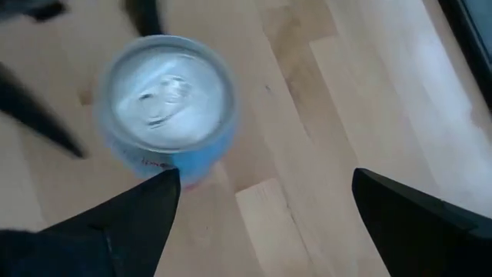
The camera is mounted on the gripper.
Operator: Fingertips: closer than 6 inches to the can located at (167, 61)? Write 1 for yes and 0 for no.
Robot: 1
